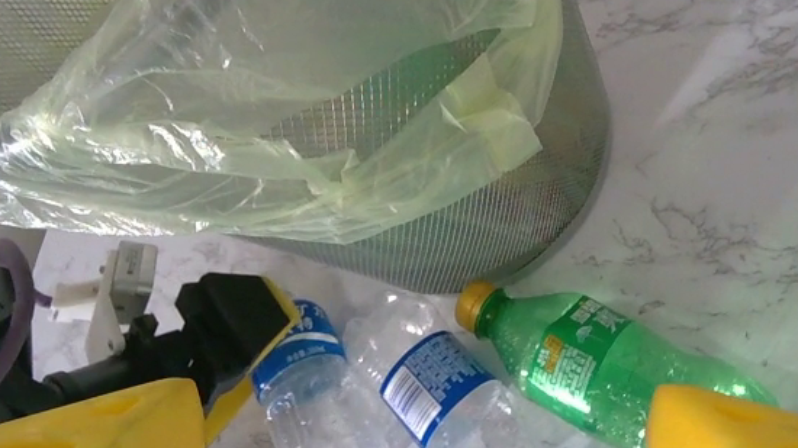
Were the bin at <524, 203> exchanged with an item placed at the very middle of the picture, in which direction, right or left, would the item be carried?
Right
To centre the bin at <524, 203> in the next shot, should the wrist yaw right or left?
Right
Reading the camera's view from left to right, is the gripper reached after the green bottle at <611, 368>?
No
